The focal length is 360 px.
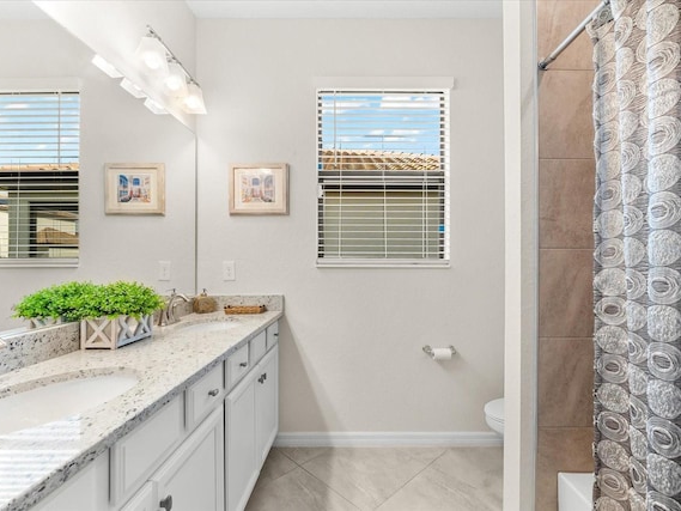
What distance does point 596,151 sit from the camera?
1088mm

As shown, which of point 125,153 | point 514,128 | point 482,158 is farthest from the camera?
point 482,158

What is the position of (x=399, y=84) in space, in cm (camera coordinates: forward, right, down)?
(238, 38, -112)

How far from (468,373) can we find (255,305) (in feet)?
4.80

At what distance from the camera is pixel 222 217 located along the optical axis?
7.90ft

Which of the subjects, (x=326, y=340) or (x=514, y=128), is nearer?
(x=514, y=128)

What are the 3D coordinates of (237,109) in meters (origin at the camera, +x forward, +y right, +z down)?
(2.40, -0.68, -0.96)

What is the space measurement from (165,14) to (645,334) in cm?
260

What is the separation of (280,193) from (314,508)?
1.76m

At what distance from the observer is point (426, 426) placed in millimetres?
2395

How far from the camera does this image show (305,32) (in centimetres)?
239

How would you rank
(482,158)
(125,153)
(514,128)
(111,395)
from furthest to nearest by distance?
(482,158)
(125,153)
(514,128)
(111,395)

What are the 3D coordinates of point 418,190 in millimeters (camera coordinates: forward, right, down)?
(2440, 519, -431)

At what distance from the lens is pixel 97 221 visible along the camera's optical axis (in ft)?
4.95

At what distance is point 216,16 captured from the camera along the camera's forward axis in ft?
7.77

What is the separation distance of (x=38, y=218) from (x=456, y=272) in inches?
84.8

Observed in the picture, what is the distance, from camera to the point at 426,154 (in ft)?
7.99

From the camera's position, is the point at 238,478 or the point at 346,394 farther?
the point at 346,394

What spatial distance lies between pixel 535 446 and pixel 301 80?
2339mm

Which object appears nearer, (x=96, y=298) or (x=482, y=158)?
(x=96, y=298)

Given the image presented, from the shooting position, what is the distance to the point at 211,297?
2.35 metres

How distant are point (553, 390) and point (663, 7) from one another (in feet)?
3.77

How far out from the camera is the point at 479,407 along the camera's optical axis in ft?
7.86
